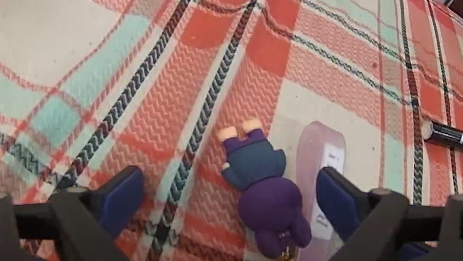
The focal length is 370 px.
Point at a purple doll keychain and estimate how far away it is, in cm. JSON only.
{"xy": [271, 201], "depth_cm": 14.7}
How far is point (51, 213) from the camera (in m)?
0.08
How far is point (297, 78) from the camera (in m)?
0.23
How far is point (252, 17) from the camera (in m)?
0.23
